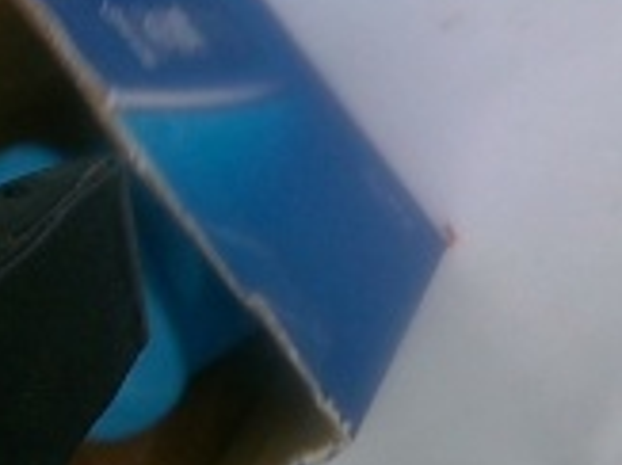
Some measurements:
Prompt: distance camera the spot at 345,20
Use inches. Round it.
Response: 14 inches

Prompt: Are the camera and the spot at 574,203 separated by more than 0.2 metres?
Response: yep

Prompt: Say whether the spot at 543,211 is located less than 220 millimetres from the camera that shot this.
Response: nope

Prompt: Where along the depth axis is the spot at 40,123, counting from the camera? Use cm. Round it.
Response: 36 centimetres

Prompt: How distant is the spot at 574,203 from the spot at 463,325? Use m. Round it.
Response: 0.08 metres

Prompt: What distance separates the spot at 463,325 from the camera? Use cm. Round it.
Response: 38 centimetres

